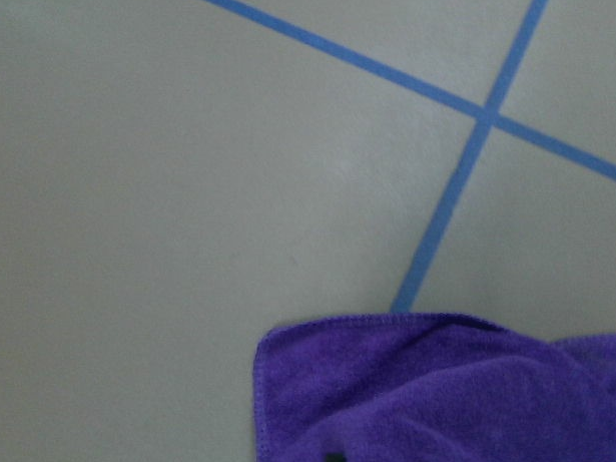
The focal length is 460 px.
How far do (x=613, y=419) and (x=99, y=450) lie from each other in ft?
0.808

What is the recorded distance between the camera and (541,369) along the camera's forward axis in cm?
21.7

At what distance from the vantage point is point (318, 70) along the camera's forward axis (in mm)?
299

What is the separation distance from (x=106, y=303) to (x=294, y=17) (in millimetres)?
218

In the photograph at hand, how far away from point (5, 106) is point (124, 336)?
169mm

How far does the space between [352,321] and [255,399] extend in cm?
6.3

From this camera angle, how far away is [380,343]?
0.784 feet

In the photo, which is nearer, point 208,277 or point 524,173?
point 208,277

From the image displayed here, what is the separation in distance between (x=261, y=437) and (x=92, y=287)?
12.1 cm

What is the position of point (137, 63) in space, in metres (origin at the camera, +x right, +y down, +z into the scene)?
(-0.110, -0.109, 0.301)

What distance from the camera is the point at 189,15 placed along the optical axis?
314 millimetres

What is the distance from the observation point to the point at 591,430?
0.212 m

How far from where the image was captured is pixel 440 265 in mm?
258

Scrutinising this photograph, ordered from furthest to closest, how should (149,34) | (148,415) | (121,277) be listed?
(149,34) > (121,277) > (148,415)

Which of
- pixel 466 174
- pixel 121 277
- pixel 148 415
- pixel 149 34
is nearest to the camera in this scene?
pixel 148 415

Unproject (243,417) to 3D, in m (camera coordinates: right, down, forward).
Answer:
(-0.032, 0.093, 0.232)

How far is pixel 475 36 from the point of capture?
0.308m

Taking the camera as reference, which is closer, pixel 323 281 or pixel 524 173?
pixel 323 281

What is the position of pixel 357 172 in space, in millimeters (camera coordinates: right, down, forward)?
(29, -35, 276)

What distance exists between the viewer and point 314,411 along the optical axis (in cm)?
22.8

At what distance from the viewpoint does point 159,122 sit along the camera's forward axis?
287 mm

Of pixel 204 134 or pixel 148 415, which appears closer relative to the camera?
pixel 148 415

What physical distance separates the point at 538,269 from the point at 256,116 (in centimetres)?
18.7
